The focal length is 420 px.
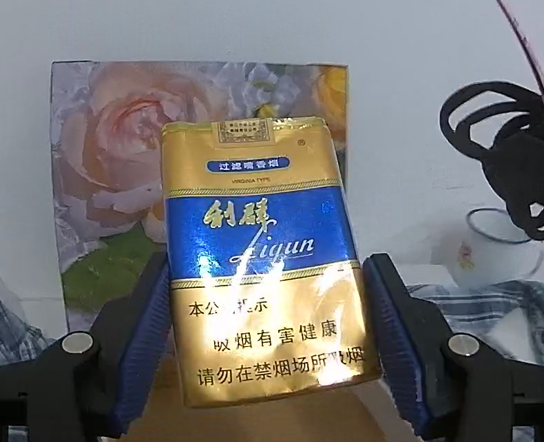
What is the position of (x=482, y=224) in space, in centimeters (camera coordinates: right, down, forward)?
(31.0, 1.4, 57.3)

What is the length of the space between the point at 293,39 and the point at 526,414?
43.3 cm

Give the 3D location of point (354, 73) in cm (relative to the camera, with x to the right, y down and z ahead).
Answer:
(9.9, -17.3, 47.3)

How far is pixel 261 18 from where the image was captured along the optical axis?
408 millimetres

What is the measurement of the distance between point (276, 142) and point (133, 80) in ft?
0.933

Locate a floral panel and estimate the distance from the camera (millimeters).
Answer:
(106, 156), 371 millimeters

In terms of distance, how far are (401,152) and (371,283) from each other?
0.472m

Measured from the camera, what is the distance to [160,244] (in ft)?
1.320

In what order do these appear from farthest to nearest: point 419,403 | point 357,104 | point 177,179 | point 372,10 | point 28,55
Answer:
point 357,104
point 372,10
point 28,55
point 177,179
point 419,403

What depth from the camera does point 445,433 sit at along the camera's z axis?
7.1 centimetres

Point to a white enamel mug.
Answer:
(498,253)

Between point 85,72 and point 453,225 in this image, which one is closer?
point 85,72

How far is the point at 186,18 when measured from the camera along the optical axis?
1.258ft

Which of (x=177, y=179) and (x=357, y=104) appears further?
(x=357, y=104)

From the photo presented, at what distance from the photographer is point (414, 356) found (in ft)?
0.270

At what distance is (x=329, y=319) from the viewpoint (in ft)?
0.371

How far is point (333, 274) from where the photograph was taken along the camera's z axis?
11.8 cm

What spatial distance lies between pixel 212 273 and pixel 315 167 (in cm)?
4.5

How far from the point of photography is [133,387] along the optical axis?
0.262 feet
